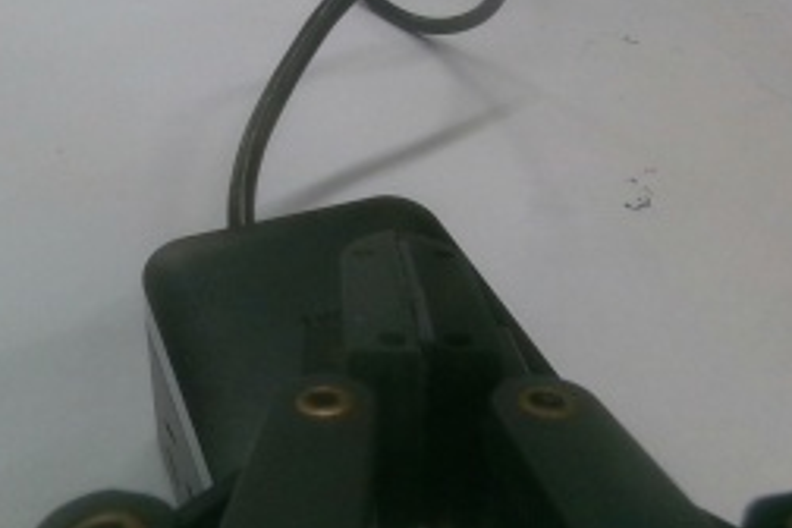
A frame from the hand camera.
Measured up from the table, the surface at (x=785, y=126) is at 0.0 cm.
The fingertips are 6.7 cm off the table.
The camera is 15.3 cm above the table.
